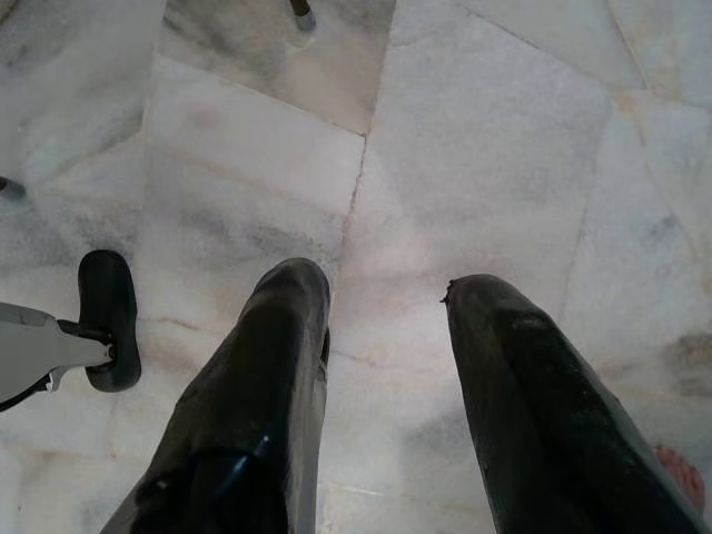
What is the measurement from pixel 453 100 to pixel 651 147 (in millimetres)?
296

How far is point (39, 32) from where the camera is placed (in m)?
0.615

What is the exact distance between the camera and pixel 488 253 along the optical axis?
2.113 ft

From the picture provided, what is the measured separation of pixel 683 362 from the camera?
0.661 meters

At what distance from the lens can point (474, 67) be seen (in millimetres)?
630

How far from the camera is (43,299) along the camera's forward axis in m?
0.633

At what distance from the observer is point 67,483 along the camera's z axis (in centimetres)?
64.6

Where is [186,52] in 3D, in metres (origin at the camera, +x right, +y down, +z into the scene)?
(-0.235, -0.293, 0.617)

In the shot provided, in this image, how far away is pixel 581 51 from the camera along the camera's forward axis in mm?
633

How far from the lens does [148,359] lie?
637mm

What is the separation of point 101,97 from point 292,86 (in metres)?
0.264

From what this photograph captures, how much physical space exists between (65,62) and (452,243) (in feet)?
1.948

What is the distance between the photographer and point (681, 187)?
2.128 ft

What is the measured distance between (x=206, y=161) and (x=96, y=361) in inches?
11.64

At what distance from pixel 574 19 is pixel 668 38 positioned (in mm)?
136

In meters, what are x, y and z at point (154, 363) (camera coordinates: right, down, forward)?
(-0.287, 0.140, 0.637)

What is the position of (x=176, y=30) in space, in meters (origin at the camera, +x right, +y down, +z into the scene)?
(-0.248, -0.323, 0.615)

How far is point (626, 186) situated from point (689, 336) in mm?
241
